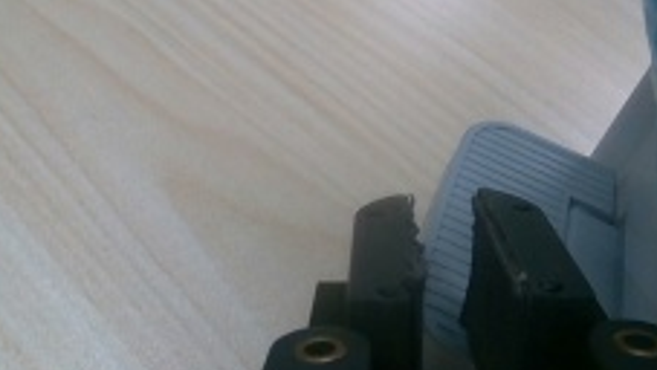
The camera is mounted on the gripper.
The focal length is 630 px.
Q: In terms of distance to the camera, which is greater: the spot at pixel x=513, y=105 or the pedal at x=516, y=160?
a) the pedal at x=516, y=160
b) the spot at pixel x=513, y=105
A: b)
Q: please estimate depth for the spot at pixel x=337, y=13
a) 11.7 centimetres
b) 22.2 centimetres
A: b)
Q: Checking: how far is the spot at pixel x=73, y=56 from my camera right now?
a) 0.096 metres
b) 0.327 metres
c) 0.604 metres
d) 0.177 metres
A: d)
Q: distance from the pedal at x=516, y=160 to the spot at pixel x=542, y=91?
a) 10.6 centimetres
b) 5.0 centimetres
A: a)
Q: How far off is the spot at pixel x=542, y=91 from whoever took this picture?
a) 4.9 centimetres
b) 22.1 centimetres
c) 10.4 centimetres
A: b)
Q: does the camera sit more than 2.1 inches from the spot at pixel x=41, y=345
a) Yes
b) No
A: a)
